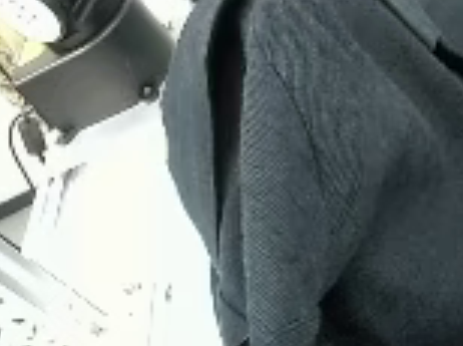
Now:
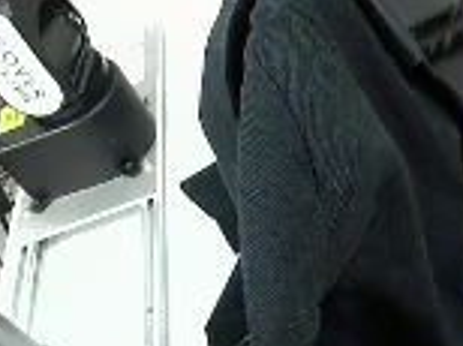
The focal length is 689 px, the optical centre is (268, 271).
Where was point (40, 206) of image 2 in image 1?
[67, 137]
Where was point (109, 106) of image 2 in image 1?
[122, 29]
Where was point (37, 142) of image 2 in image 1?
[52, 70]
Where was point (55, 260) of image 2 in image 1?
[79, 190]
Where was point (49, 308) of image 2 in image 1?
[69, 235]
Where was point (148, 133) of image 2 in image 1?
[168, 58]
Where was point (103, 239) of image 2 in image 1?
[122, 166]
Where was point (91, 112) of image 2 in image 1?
[103, 35]
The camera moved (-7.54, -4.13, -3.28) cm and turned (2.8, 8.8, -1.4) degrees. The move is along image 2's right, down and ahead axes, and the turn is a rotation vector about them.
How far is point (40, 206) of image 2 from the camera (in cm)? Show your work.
In image 1: (67, 137)
Lens distortion: small
With the camera's turn undone = (67, 137) rotated by (-2.8, -8.8, 1.4) degrees = (-49, 158)
Parallax in x = -49 - 40 = -89 px
Pixels from centre = -49 - 268 = -317 px
Depth = (focal length * move right - pixels from centre * move ahead) / parallax = (689 * (-7.54) - (-317) * (-3.28)) / (-89) = (-5195.06 - 1039.76) / (-89) = -6234.82 / (-89) = 70.1 cm
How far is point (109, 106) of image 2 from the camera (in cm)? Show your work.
In image 1: (122, 29)
Lens distortion: small
With the camera's turn undone = (122, 29) rotated by (-2.8, -8.8, 1.4) degrees = (16, 51)
Parallax in x = 16 - 109 = -93 px
Pixels from centre = 16 - 268 = -252 px
Depth = (focal length * move right - pixels from centre * move ahead) / parallax = (689 * (-7.54) - (-252) * (-3.28)) / (-93) = (-5195.06 - 826.56) / (-93) = -6021.62 / (-93) = 64.7 cm
